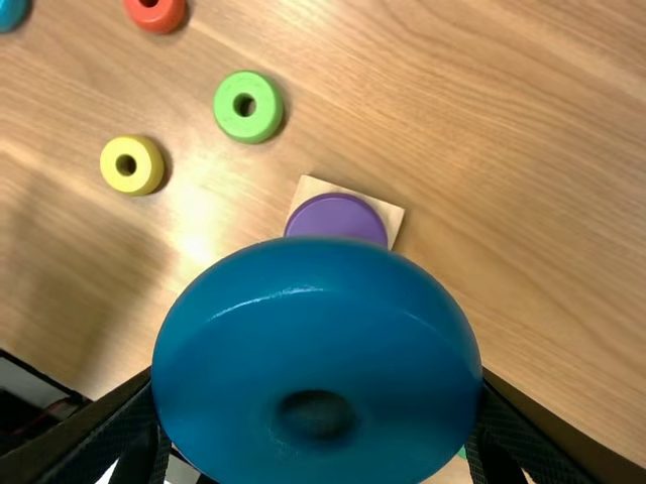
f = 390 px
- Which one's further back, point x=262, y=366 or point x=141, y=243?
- Point x=141, y=243
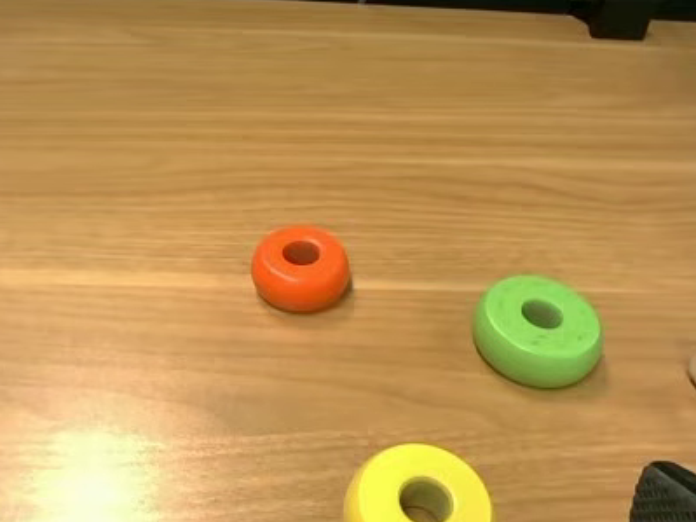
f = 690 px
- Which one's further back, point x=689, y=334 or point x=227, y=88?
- Point x=227, y=88
